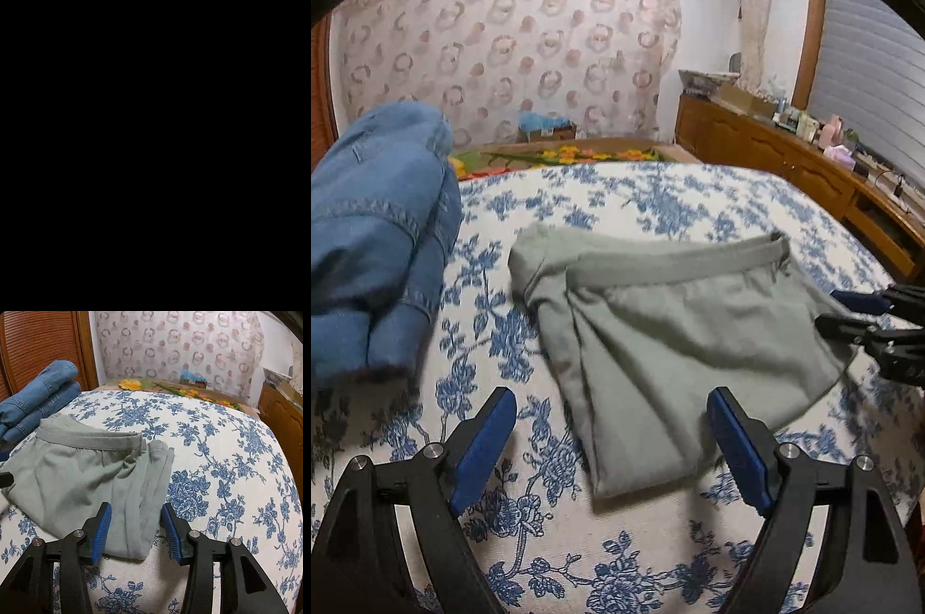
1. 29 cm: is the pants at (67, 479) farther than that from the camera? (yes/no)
No
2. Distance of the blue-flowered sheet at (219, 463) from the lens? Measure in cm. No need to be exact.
19
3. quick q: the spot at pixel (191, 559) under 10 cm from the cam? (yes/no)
Yes
